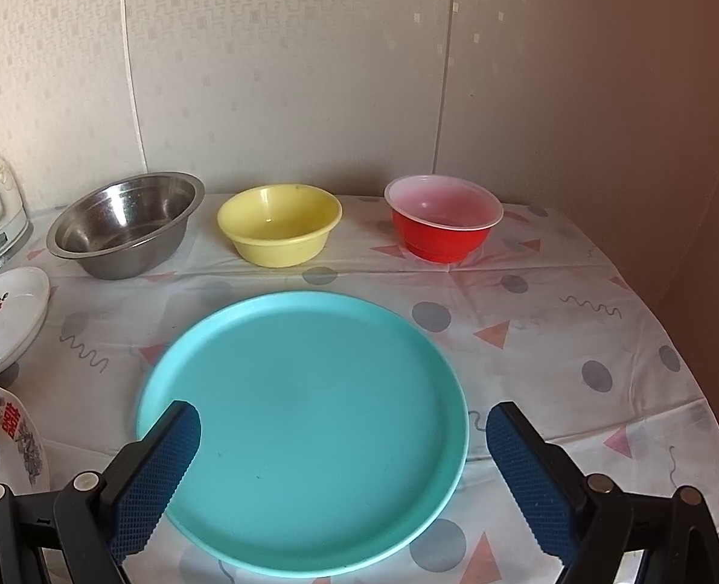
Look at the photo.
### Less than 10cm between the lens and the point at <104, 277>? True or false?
false

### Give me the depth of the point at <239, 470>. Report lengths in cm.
19cm

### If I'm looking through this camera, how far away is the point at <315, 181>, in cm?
48cm

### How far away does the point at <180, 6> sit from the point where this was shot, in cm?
30cm

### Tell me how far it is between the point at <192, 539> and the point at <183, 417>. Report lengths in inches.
4in

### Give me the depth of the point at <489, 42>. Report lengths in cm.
37cm

